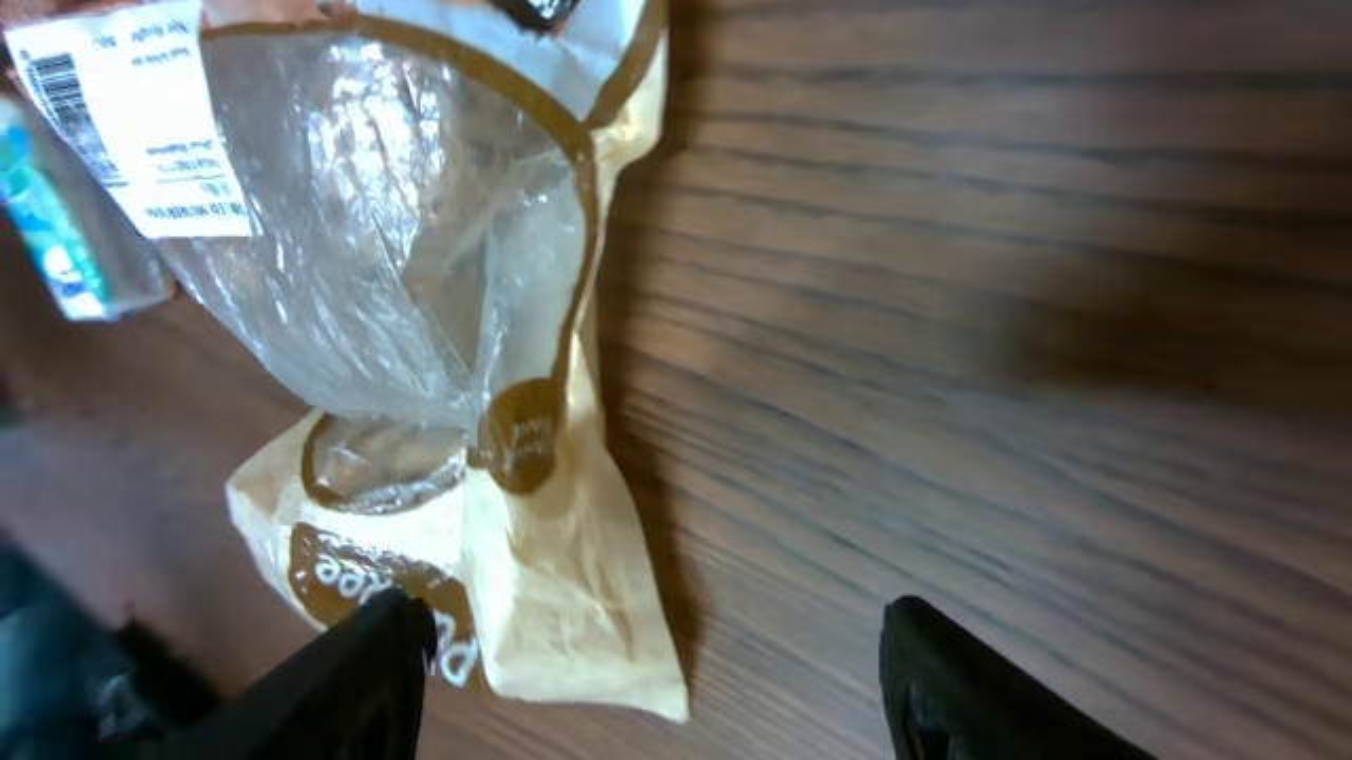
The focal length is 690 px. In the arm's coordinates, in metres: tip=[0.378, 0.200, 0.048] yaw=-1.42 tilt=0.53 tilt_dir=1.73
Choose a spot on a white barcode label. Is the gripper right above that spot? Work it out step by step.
White barcode label: pixel (129, 100)
Going straight down, the gripper lands at: (810, 449)
Gap right in the picture ≈ -0.111 m
Gap up in the picture ≈ 0.065 m
Picture right, in the arm's axes = (cos(yaw), sin(yaw)) = (cos(-1.42), sin(-1.42)) = (0.150, -0.989)
Picture up, in the arm's axes = (-sin(yaw), cos(yaw)) = (0.989, 0.150)
Move = gap right × picture right + gap up × picture up = -0.111 × (0.150, -0.989) + 0.065 × (0.989, 0.150) = (0.048, 0.120) m
Target = tip + move = (0.378, 0.200) + (0.048, 0.120) = (0.426, 0.320) m
Distance to move = √(0.048² + 0.120²) = 0.129 m
Lined up (within 0.02 m)? 0.129 ≥ 0.02, so no
